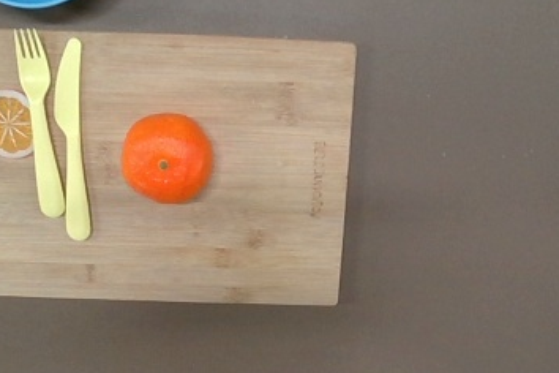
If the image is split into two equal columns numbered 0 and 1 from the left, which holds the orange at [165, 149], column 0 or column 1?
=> column 0
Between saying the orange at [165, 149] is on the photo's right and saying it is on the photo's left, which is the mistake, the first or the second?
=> the first
